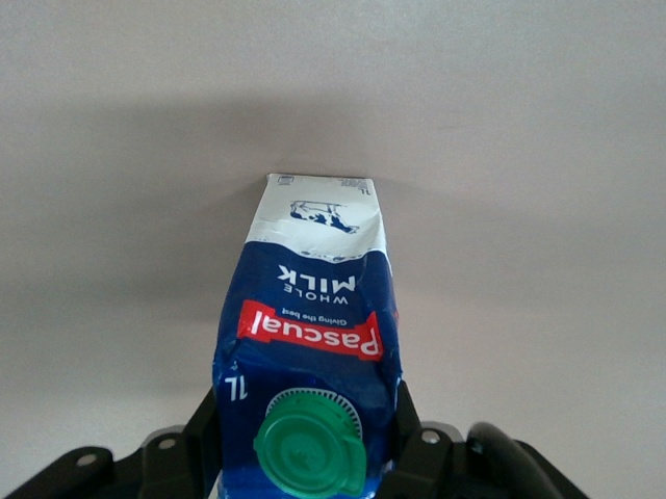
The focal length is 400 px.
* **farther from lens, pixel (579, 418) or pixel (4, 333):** pixel (579, 418)
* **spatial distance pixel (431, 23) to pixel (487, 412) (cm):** 34.8
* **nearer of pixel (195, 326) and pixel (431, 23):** pixel (431, 23)
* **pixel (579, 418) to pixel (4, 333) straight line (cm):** 54.2
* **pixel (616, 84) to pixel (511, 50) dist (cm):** 7.9
